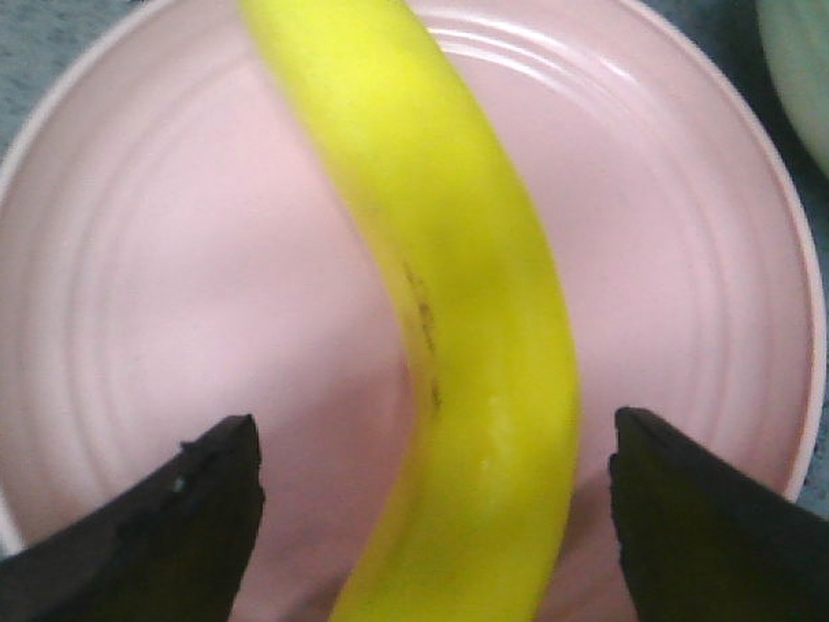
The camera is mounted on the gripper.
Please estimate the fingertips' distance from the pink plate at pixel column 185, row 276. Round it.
About 4 in.

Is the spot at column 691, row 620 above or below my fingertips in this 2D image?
Below.

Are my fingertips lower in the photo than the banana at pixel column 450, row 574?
No.

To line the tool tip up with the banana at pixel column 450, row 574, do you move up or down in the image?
Down.

